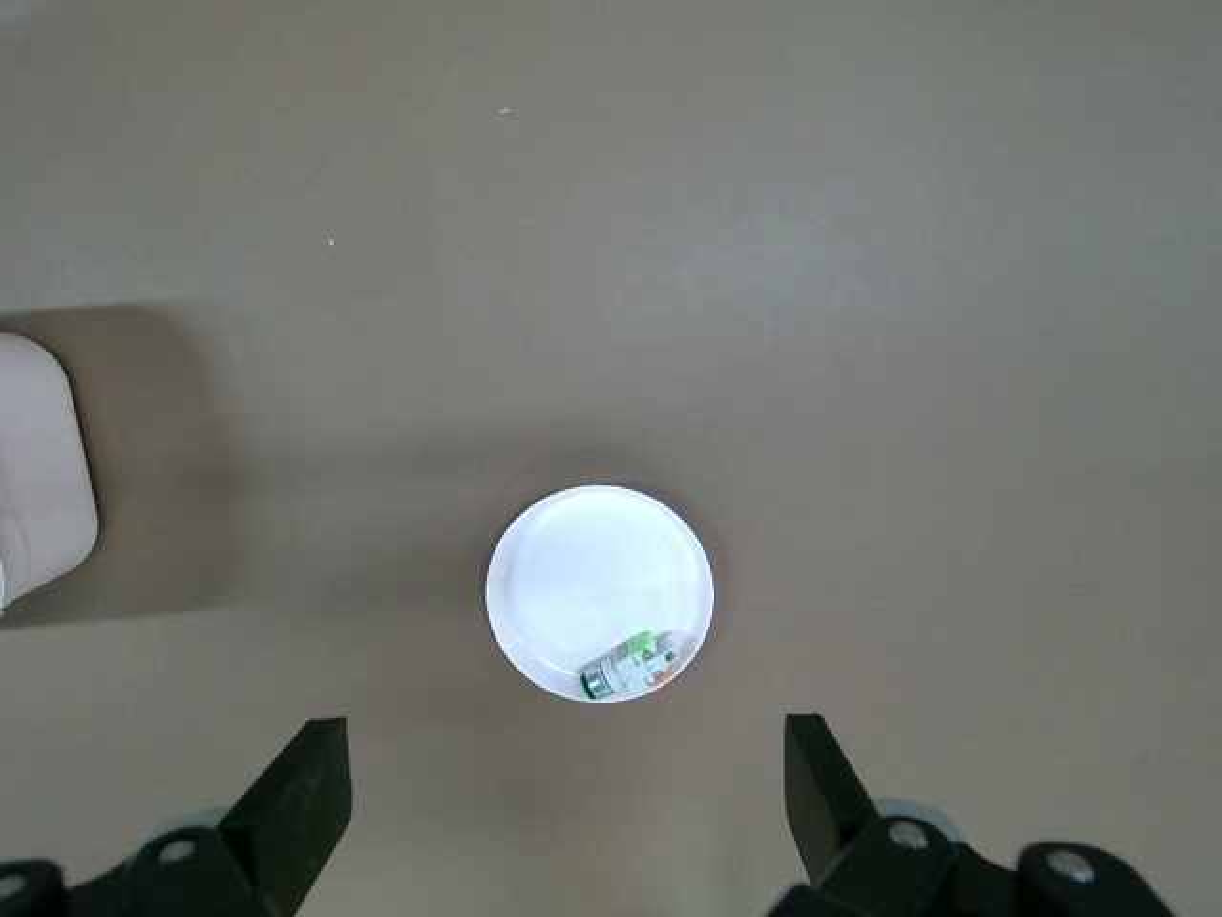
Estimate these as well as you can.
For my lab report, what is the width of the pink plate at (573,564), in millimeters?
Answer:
186
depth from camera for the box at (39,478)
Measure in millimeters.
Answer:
535
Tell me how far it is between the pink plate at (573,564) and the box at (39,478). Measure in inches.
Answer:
15.8
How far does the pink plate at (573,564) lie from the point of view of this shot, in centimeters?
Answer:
60.5
